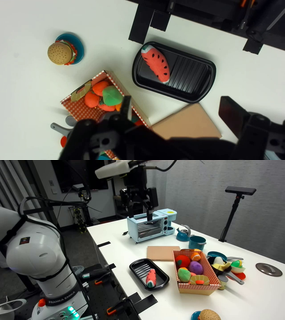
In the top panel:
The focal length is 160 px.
The estimated width of the toy foods at pixel (112,95) is 56mm.
